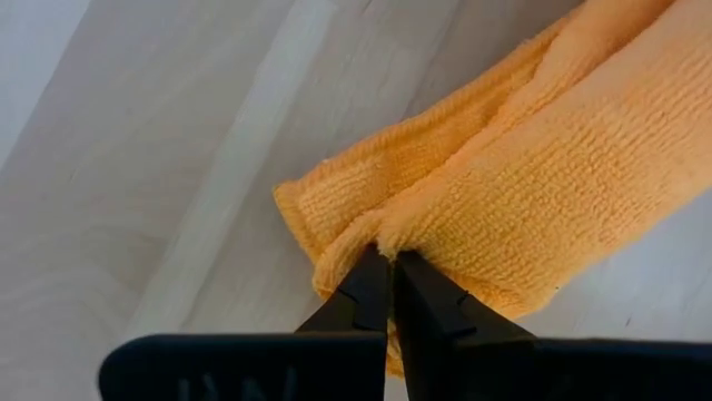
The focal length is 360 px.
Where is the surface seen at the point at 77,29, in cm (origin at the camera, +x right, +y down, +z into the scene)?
(-7.1, -4.4, 9.0)

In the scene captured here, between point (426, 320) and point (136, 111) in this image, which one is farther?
point (136, 111)

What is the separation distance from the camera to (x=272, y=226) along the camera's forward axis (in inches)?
3.99

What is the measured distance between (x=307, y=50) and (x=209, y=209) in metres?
0.052

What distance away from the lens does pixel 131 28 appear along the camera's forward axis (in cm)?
9.2

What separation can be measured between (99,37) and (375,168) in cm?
7.8

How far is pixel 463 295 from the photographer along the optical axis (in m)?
0.073

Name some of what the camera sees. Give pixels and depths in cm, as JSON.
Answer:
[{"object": "orange towel", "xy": [534, 167], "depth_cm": 8.7}]

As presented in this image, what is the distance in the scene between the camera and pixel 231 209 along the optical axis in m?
0.100

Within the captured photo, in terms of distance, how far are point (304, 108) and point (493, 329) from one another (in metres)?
0.073

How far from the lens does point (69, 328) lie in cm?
9.5

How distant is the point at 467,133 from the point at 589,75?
3.2 cm

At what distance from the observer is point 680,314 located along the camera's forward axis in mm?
131

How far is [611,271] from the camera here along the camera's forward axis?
121 mm

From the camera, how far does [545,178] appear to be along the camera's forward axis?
3.43 inches

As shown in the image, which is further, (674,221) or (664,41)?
(674,221)

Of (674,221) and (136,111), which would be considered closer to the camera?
(136,111)

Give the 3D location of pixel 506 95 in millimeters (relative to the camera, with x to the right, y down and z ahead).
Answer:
(41, -31, 100)
